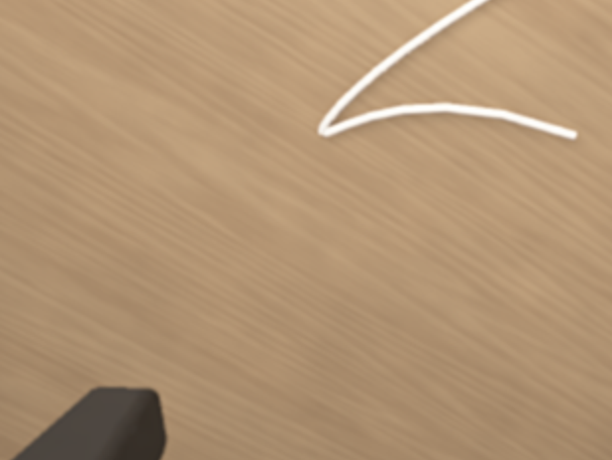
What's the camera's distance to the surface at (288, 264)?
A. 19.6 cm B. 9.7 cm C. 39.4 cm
C
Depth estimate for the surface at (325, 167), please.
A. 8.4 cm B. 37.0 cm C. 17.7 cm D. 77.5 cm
B
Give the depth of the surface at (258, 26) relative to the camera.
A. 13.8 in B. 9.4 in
A
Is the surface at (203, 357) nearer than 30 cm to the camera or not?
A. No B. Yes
A
